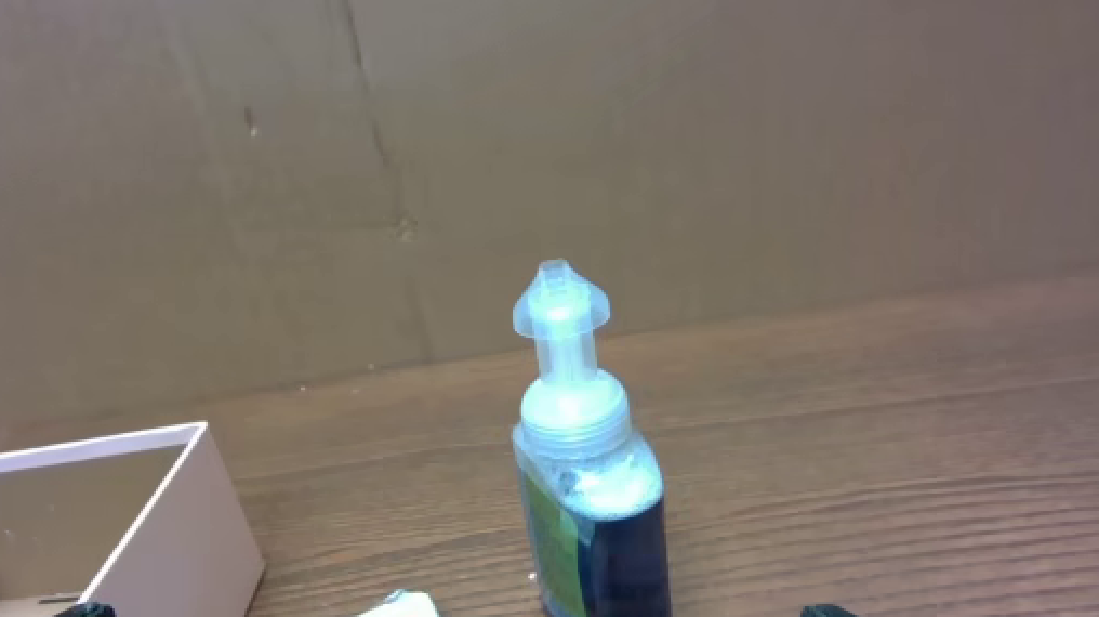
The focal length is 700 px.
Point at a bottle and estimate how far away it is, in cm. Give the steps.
Pixel: (585, 455)
Endpoints: (522, 488), (656, 463)
Apparent span = √((656 − 522)² + (488 − 463)²) = 136 px
Physical span ≈ 5.6 cm
Distance from the camera = focal length × physical span / apparent span = 700 × 5.6 / 136 = 28.8 cm
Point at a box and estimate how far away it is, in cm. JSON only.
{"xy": [16, 533], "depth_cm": 41.6}
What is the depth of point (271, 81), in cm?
53.8
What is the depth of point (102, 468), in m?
0.391
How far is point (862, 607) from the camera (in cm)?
30.8
